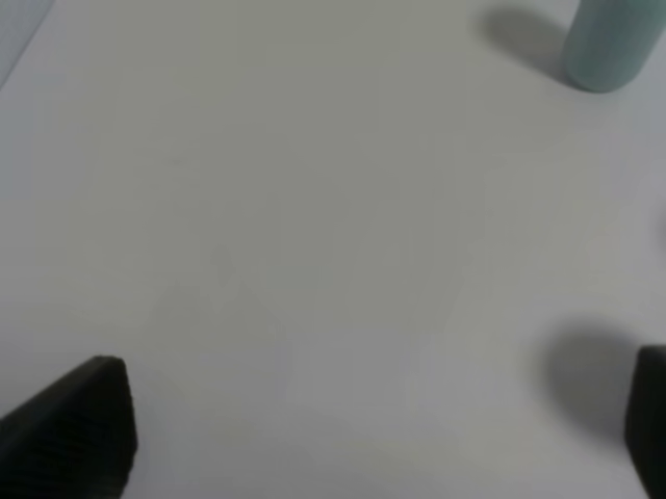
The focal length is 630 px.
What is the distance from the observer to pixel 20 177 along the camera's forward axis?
1.307 feet

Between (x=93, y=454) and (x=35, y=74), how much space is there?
0.406m

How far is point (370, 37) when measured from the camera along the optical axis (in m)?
0.432

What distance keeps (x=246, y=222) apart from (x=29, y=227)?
0.129 m

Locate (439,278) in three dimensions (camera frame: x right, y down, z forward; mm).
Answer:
(56, 14, 348)

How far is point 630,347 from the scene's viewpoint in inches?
12.63

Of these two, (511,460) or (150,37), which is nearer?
(511,460)

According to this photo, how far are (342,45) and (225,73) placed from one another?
8.2cm

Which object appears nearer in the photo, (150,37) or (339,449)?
(339,449)

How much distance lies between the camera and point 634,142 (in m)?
0.383

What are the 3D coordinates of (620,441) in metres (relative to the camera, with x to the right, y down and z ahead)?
(0.133, 0.089, 0.299)

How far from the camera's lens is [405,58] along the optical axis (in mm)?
421

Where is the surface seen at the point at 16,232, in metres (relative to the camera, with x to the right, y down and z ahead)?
(-0.191, -0.012, 0.378)

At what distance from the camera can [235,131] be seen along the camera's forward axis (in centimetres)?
40.6

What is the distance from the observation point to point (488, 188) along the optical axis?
373 millimetres

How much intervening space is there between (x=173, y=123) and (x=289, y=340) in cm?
17.3

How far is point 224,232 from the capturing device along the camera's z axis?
370 millimetres

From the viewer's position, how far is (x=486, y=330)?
33.2 cm

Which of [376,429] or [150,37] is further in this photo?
[150,37]

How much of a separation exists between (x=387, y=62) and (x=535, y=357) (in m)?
0.215

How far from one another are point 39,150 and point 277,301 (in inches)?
7.64
